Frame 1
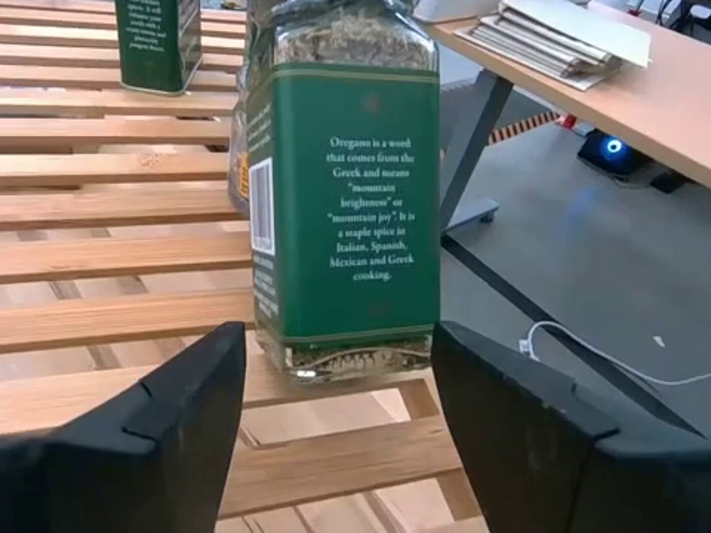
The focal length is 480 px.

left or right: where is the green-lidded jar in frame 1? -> left
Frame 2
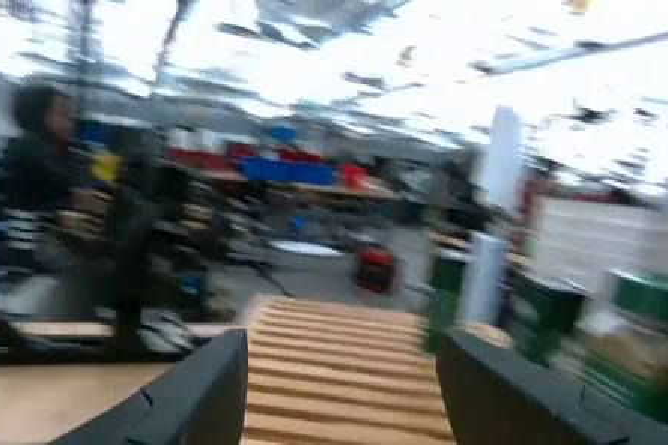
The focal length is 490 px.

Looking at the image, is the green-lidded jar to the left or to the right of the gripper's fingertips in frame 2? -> right
